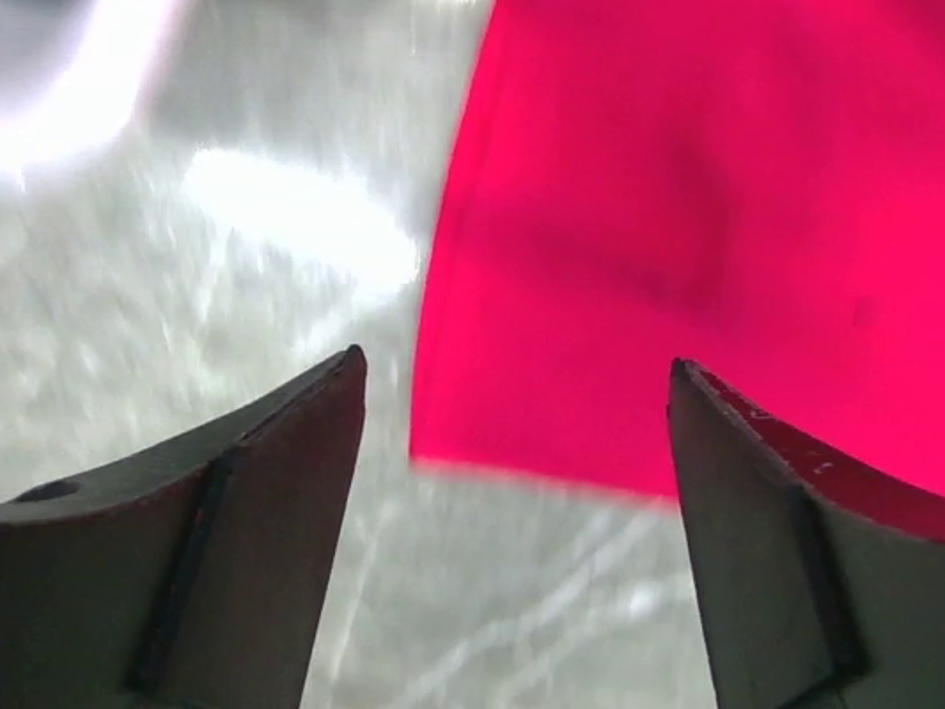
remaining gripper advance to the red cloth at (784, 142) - 9.6 centimetres.
